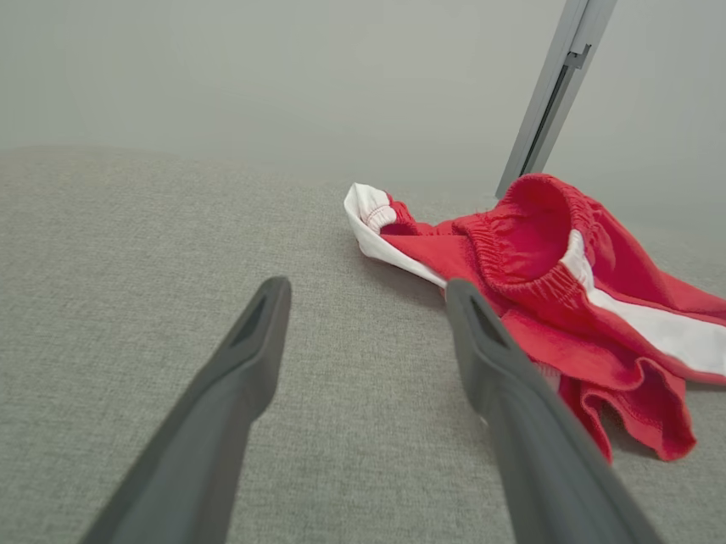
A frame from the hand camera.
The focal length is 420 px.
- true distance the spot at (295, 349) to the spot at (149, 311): 8.2 centimeters
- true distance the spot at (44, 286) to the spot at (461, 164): 61.4 centimeters
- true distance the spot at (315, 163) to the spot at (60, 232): 48.1 centimeters
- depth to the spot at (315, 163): 71.1 centimeters
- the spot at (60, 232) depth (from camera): 27.3 centimeters
